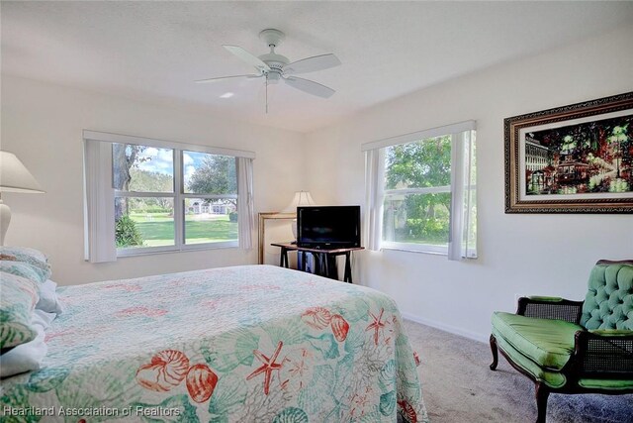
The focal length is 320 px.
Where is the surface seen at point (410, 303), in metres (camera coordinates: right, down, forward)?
(1.05, 1.02, 3.59)

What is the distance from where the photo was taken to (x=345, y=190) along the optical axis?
172 inches

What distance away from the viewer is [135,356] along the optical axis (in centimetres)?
107

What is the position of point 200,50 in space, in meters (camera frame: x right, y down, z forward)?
(-0.89, -1.24, 2.48)

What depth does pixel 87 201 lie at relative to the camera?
327cm

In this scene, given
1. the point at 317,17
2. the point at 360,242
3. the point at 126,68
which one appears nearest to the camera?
the point at 317,17

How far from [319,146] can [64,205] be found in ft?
10.3

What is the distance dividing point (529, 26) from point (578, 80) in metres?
0.63

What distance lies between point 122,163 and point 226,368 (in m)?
3.22

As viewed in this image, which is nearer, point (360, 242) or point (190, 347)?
point (190, 347)

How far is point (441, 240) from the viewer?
11.2ft

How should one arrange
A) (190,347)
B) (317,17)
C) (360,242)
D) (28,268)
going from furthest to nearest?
(360,242)
(317,17)
(28,268)
(190,347)

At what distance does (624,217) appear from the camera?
7.32 feet

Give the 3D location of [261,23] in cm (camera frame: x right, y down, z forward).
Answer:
(-36, -125, 214)

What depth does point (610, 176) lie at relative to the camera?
229 cm

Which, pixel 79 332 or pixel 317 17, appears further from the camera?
pixel 317 17

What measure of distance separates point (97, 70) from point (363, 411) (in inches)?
130

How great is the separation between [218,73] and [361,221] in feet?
7.68

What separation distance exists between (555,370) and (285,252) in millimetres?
3162

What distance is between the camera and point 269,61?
2.21m

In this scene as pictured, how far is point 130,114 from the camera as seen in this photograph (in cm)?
355

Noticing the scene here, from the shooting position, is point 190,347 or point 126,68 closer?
point 190,347

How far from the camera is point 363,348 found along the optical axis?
5.25ft
